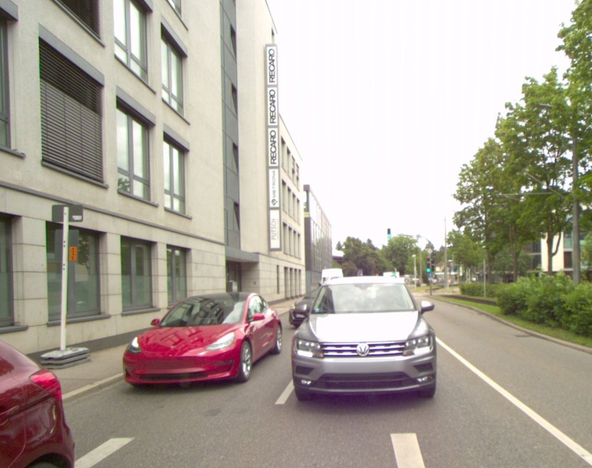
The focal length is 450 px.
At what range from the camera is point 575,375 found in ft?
22.8

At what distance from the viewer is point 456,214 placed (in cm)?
3834

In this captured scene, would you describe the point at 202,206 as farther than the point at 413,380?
Yes

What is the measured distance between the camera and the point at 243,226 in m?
27.8

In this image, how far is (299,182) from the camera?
46.7 meters

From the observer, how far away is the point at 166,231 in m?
14.8

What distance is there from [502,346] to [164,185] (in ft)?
36.4

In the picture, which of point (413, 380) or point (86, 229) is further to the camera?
point (86, 229)

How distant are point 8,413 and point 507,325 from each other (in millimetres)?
15245

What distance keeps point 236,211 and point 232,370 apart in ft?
70.3

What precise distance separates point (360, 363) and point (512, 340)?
8.91 metres

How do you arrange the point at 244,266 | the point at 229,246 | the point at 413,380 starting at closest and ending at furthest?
the point at 413,380, the point at 229,246, the point at 244,266

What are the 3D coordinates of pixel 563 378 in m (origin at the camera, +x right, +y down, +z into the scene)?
(4.60, 2.44, 6.88)

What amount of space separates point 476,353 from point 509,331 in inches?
195

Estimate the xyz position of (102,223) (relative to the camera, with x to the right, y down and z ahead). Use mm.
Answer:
(-4399, -183, 11460)

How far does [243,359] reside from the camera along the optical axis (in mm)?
7267

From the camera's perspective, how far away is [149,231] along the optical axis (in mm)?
13822

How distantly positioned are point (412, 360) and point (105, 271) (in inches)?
339

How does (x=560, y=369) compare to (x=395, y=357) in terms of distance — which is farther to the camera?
(x=560, y=369)

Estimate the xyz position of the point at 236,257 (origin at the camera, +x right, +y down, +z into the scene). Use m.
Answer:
(-2.67, 1.22, 22.24)

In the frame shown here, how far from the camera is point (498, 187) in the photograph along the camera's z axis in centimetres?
3344

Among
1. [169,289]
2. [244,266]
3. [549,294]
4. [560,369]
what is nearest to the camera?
[560,369]

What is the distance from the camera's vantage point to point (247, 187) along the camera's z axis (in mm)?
27998
